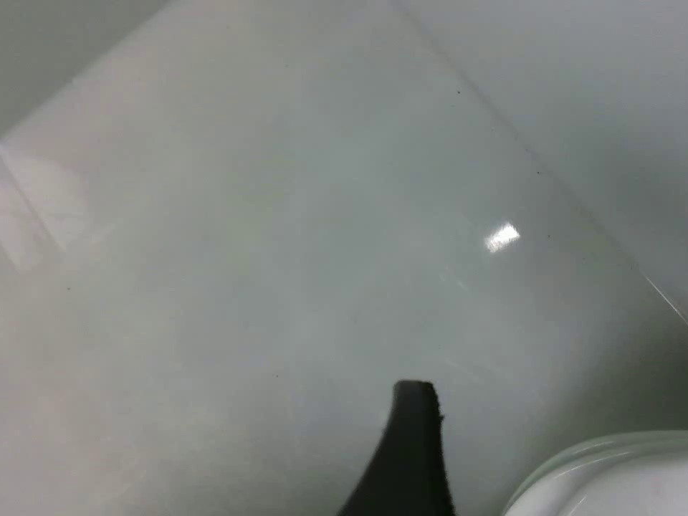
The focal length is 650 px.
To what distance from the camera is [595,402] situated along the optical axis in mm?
220

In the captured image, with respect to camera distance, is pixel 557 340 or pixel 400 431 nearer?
pixel 400 431

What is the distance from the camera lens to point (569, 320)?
227 mm

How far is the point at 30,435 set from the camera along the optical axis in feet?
0.82

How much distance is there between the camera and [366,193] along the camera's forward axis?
0.823 feet

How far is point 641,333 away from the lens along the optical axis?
0.729 ft

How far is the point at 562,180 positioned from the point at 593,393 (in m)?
0.08

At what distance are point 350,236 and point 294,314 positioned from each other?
0.120ft

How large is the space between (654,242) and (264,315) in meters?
0.14

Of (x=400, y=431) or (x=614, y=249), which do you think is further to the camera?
(x=614, y=249)

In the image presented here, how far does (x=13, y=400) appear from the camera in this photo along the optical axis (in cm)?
25.6

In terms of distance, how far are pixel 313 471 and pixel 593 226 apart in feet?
0.44

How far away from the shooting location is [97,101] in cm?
27.7

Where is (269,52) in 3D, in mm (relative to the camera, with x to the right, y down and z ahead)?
(-30, -84, 268)

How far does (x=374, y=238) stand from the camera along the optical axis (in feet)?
0.81

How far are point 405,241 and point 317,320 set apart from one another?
45 mm

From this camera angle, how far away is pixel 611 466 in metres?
0.21

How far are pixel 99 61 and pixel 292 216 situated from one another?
109 millimetres

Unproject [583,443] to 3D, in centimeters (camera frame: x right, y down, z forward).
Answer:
(8.1, 6.3, 21.9)

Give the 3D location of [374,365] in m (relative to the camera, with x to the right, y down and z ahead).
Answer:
(0.011, 0.039, 0.235)

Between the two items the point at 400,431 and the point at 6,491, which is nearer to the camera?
the point at 400,431
